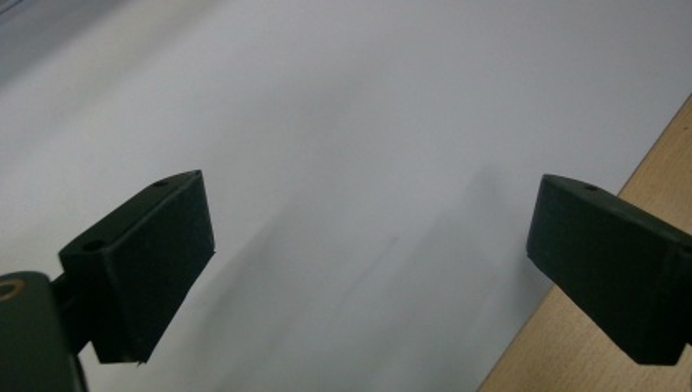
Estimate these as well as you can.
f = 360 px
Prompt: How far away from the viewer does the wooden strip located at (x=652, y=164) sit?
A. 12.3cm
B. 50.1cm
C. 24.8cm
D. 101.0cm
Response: A. 12.3cm

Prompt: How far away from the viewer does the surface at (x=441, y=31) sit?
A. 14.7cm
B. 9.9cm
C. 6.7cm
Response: A. 14.7cm

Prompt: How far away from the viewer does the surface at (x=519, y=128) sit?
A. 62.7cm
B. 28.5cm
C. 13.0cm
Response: C. 13.0cm

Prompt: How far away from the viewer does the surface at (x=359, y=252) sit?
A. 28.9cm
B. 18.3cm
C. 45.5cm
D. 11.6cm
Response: D. 11.6cm

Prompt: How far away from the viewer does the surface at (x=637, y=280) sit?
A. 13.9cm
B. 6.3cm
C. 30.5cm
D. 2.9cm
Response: B. 6.3cm

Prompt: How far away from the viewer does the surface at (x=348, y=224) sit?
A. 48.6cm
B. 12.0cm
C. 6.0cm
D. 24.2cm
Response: B. 12.0cm

